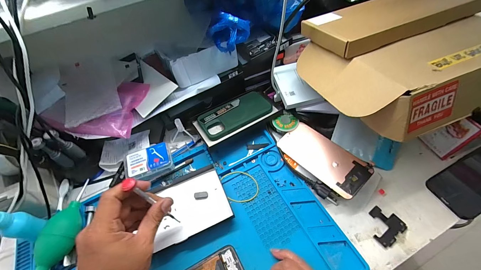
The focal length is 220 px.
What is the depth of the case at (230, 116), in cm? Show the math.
Edges: (203, 131), (268, 99)
Real span across the view: about 15.0 cm
Span in pixels = sqrt((268 - 203)^2 + (131 - 99)^2) = 72 px
Depth = focal length * real span / span in pixels = 220 * 15.0 / 72 = 45.8 cm
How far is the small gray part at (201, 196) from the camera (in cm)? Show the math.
Edges: (193, 196), (208, 194)
Real span across the view: about 2.5 cm
Span in pixels = sqrt((208 - 193)^2 + (196 - 194)^2) = 15 px
Depth = focal length * real span / span in pixels = 220 * 2.5 / 15 = 36.7 cm
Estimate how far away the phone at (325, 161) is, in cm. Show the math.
Edges: (282, 136), (364, 185)
Real span across the view: about 17.1 cm
Span in pixels = sqrt((364 - 282)^2 + (185 - 136)^2) = 96 px
Depth = focal length * real span / span in pixels = 220 * 17.1 / 96 = 39.2 cm
